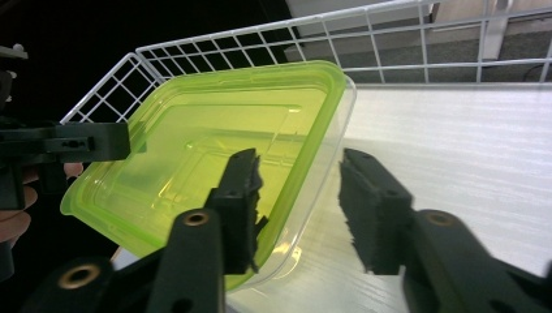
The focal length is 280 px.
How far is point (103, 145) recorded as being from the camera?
0.634ft

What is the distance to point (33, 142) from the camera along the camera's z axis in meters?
0.182

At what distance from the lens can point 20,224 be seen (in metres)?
0.217

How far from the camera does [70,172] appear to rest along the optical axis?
210 mm

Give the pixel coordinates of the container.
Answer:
[215, 131]

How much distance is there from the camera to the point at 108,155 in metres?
0.198

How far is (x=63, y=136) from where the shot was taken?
0.631 ft

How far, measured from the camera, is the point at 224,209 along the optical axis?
0.071 m

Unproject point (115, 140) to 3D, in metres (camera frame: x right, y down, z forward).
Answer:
(-0.113, -0.011, 0.198)

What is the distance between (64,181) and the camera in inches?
8.51
